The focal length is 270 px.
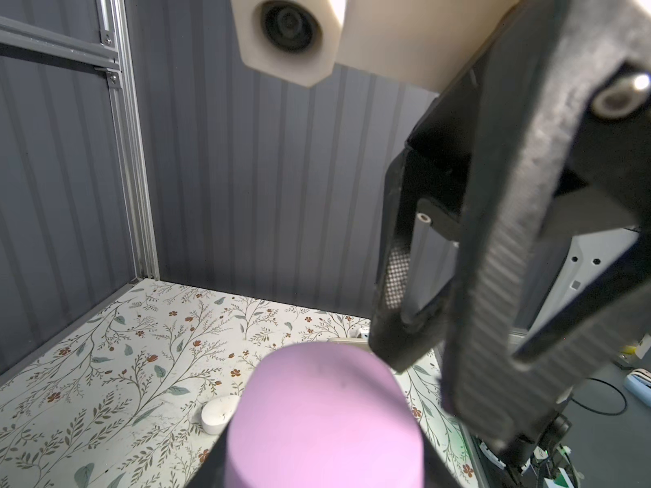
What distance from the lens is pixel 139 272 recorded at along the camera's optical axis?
711 mm

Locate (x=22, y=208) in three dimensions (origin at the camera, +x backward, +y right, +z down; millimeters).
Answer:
(-427, -487, -54)

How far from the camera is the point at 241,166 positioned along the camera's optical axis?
0.610m

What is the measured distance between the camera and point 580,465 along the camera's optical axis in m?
0.423

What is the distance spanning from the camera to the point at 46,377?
16.52 inches

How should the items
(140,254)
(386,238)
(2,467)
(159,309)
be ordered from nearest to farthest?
(386,238), (2,467), (159,309), (140,254)

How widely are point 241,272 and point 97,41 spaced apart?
0.522 metres

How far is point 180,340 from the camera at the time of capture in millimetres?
524

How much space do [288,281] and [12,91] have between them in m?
0.569

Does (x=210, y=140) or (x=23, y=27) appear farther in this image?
(x=210, y=140)

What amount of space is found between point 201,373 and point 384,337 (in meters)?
0.481

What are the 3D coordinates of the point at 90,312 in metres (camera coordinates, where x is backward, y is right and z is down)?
(-0.569, -0.499, 0.135)

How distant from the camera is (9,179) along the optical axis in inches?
15.95

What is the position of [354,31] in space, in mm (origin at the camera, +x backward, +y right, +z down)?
(-86, 9, -62)

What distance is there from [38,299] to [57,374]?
139 millimetres

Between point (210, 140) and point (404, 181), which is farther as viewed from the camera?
point (210, 140)

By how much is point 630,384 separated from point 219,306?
0.877 meters

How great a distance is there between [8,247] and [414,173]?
2.023 feet

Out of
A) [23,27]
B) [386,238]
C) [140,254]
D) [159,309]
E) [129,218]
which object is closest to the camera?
[386,238]

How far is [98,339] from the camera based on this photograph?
497 mm

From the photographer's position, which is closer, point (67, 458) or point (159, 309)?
point (67, 458)

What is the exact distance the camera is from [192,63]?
1.780 ft

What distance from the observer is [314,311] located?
658mm
